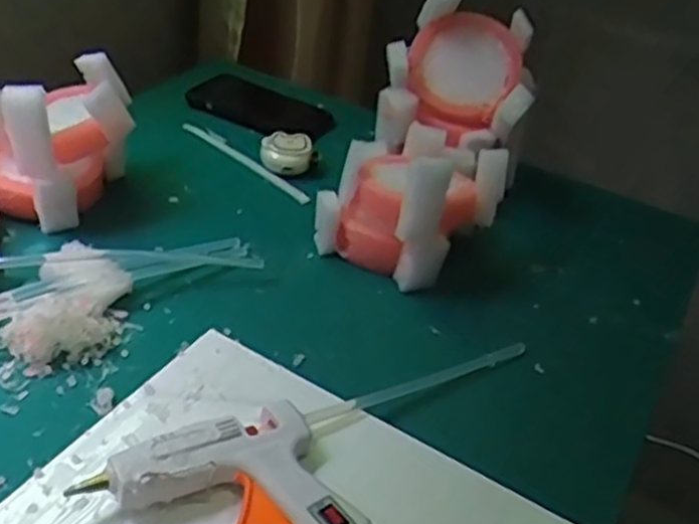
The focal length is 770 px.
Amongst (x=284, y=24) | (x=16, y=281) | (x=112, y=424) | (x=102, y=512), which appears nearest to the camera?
(x=102, y=512)

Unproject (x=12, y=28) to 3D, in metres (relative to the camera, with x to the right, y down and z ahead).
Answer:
(-0.365, -0.253, 0.822)

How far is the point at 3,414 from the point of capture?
0.464 m

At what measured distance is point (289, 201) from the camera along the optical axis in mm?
703

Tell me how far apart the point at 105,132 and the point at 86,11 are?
354mm

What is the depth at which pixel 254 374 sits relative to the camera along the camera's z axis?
0.509m

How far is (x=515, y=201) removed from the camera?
790mm

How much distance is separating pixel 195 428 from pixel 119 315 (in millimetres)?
153

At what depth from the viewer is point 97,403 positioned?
0.480m

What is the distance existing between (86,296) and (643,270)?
0.591 metres

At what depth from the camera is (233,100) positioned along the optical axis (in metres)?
0.839

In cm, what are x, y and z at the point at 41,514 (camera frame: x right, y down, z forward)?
(-16.7, 13.7, 40.5)

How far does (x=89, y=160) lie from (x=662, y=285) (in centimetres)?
60.7

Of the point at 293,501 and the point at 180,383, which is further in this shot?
the point at 180,383

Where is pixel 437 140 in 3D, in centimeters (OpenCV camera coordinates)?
(7.7, -10.8, 68.7)

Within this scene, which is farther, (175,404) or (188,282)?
(188,282)

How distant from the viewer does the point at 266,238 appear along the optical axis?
0.648m

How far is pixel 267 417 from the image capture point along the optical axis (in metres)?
0.460

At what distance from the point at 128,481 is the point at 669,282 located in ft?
2.135

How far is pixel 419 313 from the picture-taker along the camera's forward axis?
609mm

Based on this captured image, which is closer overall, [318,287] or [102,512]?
[102,512]

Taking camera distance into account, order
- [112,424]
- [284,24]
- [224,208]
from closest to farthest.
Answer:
[112,424], [224,208], [284,24]

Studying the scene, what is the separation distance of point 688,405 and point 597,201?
1.453ft
